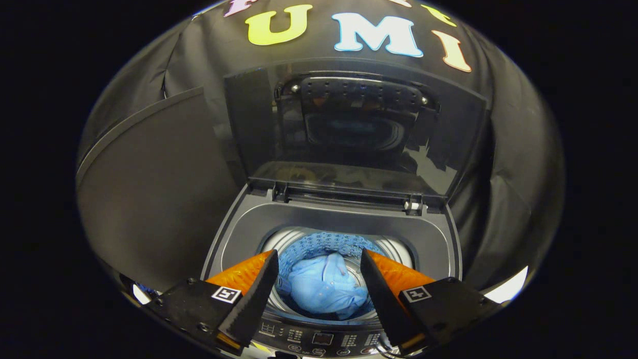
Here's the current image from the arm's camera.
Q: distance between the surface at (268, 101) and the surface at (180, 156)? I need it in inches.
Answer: 6
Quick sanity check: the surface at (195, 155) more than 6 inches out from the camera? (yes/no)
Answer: Yes
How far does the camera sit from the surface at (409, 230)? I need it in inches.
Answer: 9
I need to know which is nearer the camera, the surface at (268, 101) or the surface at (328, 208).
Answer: surface at (268, 101)
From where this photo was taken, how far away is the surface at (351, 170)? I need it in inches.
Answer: 10
